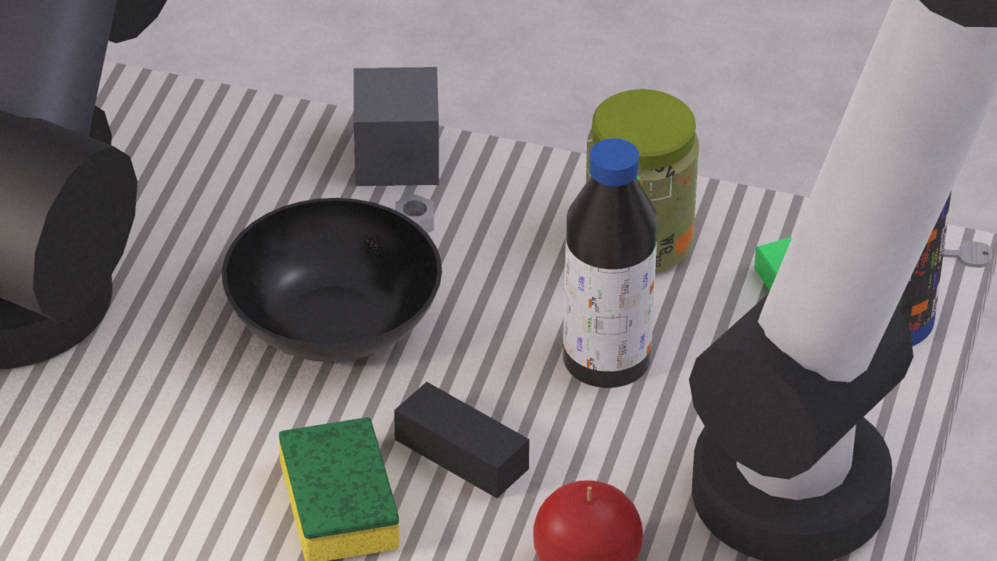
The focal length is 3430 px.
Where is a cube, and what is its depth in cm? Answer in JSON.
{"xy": [396, 126], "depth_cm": 231.5}
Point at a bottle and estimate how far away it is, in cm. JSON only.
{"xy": [609, 271], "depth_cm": 213.9}
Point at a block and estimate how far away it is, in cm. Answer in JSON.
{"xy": [461, 439], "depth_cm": 213.6}
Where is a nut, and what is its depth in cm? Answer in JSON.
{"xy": [418, 208], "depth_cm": 232.4}
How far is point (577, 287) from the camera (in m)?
2.161
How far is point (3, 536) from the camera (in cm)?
211.0
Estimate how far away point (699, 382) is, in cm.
205.0
